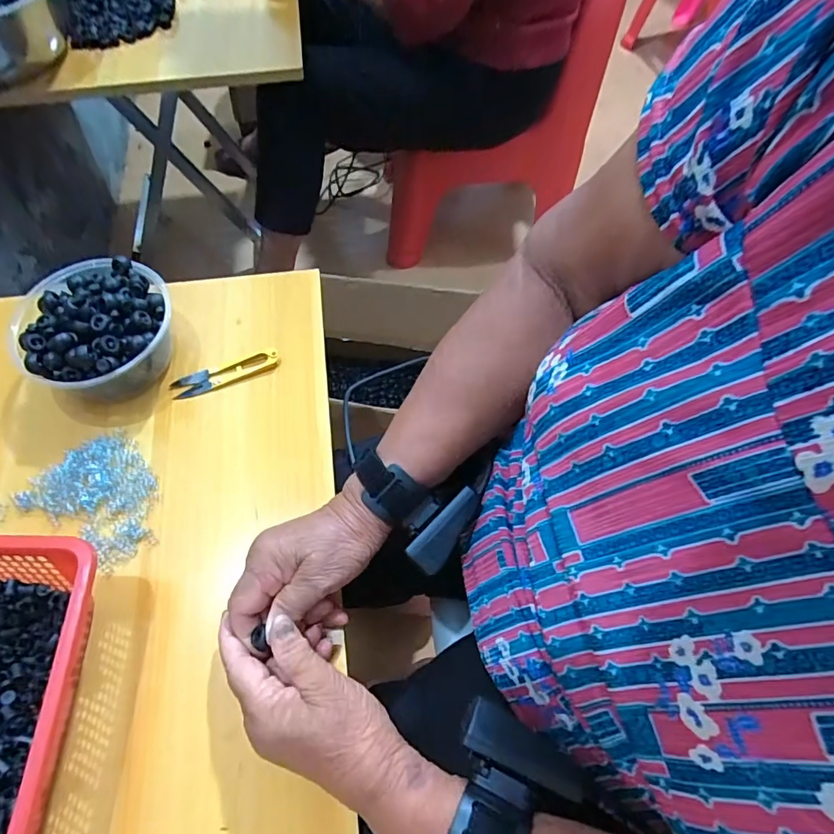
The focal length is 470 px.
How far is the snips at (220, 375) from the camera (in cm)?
45.8
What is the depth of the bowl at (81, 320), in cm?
44.1
